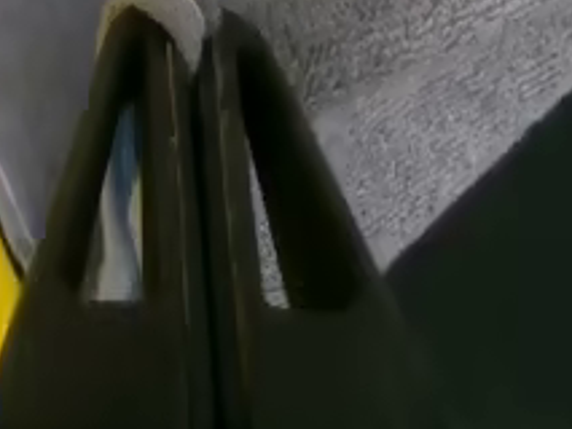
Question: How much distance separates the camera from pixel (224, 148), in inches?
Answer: 4.1 in

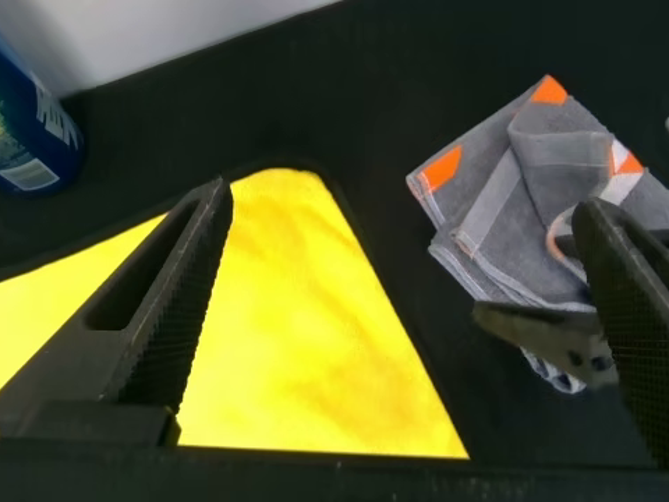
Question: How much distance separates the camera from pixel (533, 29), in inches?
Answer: 15.8 in

